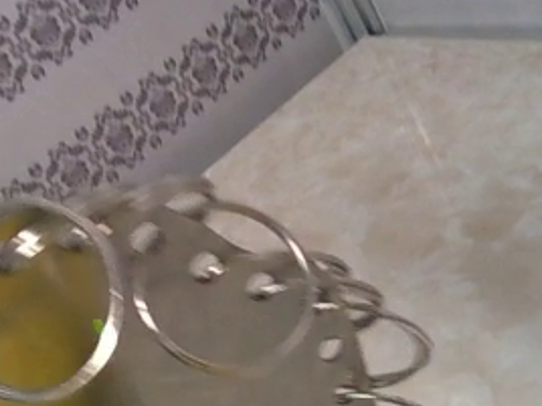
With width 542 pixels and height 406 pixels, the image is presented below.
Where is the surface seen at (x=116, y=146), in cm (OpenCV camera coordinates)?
(-16.2, -5.9, 81.7)

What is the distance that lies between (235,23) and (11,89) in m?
0.256

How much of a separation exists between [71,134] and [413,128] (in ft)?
1.102

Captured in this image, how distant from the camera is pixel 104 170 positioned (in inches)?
32.10

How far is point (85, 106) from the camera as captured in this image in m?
0.792

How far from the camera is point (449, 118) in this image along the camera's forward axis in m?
0.670

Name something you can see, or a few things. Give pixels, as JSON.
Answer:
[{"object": "grey metal ring plate", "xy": [241, 328]}]

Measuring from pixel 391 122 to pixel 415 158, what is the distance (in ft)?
0.247

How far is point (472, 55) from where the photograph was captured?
73.6 centimetres

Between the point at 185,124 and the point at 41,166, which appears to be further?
the point at 185,124

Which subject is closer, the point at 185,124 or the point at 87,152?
the point at 87,152

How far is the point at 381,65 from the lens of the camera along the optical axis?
81.1 cm

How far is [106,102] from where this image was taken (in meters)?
0.803

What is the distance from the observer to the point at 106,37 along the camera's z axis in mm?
791

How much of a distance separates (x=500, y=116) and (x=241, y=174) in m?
0.248

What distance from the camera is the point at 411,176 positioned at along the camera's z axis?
62.8cm

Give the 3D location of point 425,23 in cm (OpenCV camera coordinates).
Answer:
(16.1, -19.0, 86.4)
